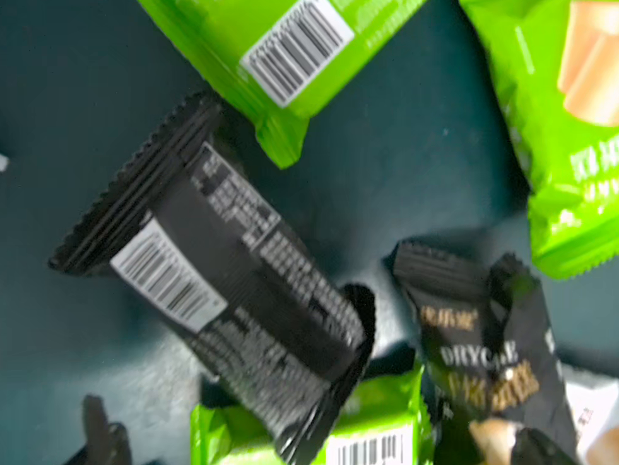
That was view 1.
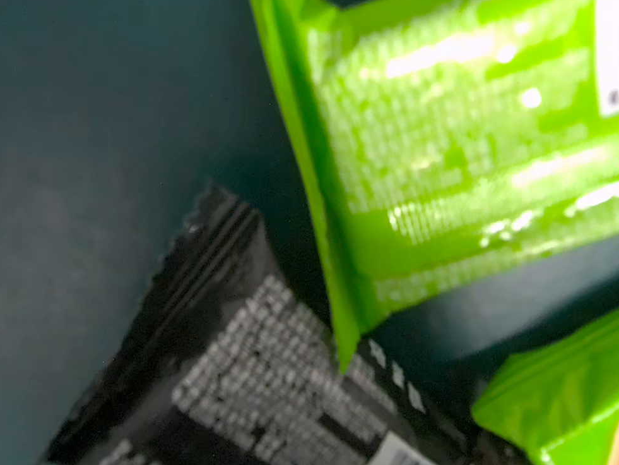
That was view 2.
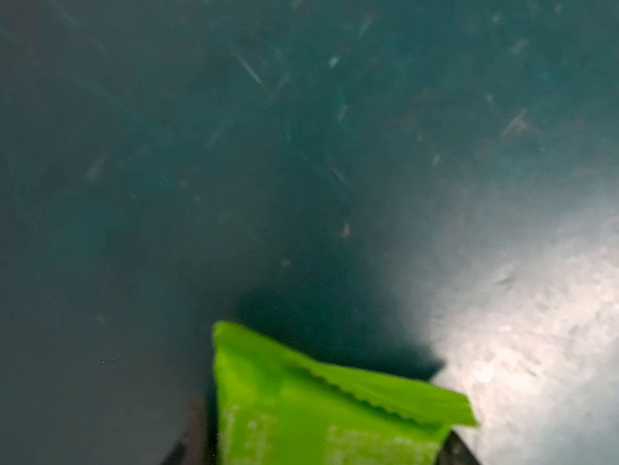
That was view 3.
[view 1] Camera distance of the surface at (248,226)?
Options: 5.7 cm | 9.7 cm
9.7 cm
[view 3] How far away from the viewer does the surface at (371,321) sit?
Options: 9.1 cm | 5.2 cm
9.1 cm
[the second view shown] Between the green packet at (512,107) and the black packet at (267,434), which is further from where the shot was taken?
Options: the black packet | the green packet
the black packet
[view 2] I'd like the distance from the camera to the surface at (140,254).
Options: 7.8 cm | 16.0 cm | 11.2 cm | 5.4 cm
7.8 cm
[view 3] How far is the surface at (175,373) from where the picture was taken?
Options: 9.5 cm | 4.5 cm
9.5 cm
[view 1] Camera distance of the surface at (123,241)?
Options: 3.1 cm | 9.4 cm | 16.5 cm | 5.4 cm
9.4 cm
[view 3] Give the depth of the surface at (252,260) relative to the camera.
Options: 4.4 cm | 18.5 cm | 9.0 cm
9.0 cm
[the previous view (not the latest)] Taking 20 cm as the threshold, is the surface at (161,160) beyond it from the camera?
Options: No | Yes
No
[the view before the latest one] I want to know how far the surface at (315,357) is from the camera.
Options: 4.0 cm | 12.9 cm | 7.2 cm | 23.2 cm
7.2 cm
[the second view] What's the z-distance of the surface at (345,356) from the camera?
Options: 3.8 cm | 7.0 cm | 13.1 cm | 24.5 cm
7.0 cm
